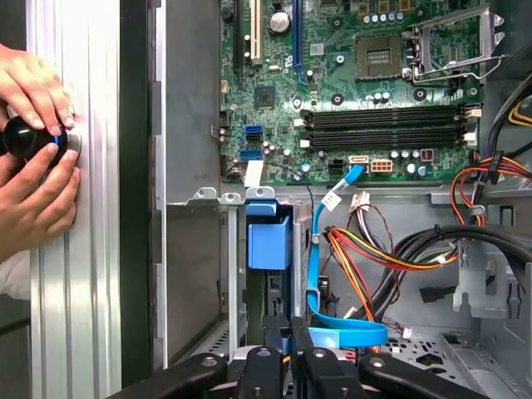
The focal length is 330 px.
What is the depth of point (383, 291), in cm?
25.9
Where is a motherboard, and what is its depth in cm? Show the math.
Position in the image: (333, 85)
Endpoints: (220, 92), (480, 92)
Span in the image = 480 − 220 = 260 px
Physical span ≈ 24.1 cm
Depth = focal length × physical span / span in the image = 330 × 24.1 / 260 = 30.6 cm
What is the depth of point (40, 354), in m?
0.41
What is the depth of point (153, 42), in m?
0.19
